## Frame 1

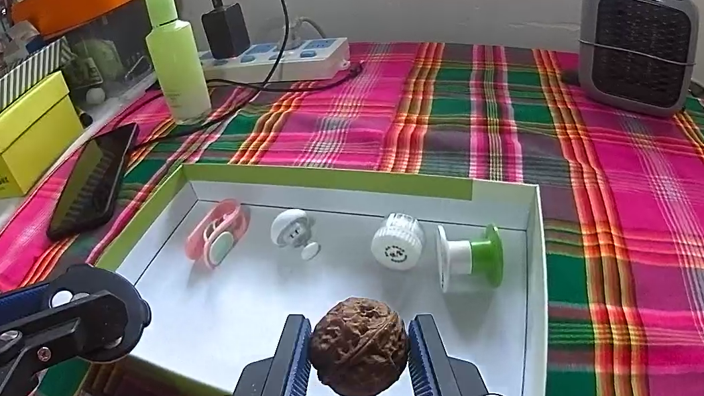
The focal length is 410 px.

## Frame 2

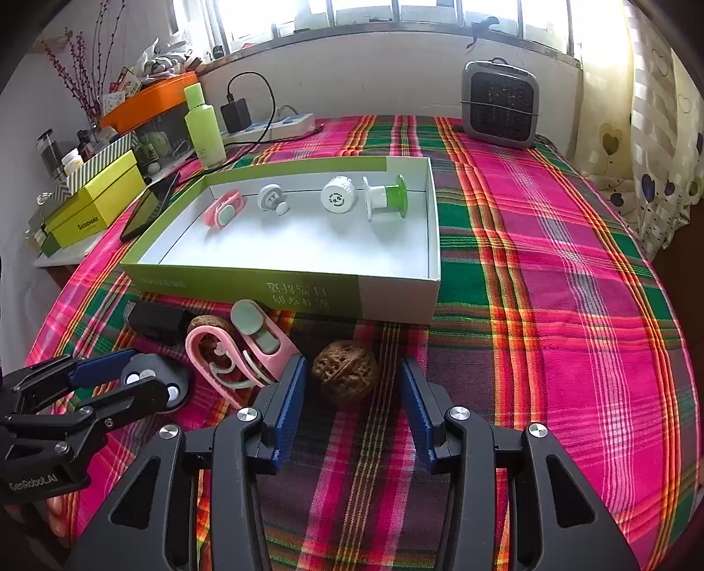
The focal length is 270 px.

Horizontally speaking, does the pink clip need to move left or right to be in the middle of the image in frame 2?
right
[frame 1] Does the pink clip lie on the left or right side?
left
